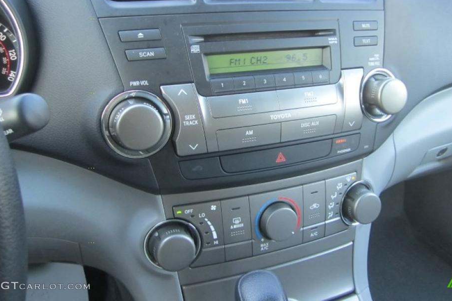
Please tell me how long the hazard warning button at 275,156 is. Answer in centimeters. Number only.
10.4
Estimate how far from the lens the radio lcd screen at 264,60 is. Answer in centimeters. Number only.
59.7
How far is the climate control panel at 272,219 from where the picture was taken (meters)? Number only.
0.604
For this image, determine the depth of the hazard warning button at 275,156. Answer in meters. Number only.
0.608
